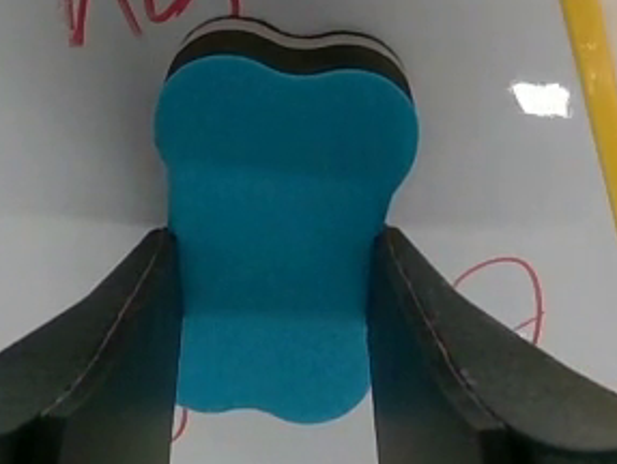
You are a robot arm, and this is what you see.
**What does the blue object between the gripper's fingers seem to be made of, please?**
It seems to be made of foam or felt.

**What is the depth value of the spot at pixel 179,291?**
about 14.0 cm

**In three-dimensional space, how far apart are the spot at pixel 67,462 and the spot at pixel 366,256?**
about 8.7 cm

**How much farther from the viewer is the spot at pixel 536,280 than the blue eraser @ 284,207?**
about 3.1 cm

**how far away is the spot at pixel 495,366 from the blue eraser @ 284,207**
about 6.1 cm

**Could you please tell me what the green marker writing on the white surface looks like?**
The writing is actually red, and only parts of its strokes and curves can be seen.

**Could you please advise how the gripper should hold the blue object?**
Gently, by its opposite sides.

